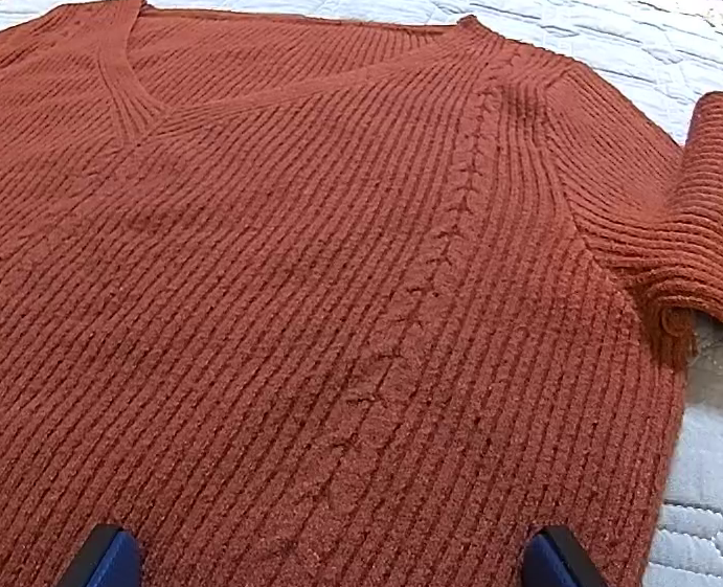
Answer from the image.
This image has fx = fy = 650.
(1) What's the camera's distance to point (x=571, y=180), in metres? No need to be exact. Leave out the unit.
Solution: 0.20
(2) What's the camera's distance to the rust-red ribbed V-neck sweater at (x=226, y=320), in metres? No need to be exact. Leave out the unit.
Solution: 0.15
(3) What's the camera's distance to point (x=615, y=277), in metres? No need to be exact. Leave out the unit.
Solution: 0.16
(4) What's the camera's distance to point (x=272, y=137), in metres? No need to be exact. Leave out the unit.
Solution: 0.22
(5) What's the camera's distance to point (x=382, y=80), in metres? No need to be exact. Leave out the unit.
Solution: 0.25
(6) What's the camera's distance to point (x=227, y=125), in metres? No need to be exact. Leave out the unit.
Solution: 0.22
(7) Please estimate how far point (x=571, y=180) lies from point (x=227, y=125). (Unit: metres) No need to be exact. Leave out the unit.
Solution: 0.12
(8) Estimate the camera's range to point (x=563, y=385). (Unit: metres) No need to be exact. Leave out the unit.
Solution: 0.14
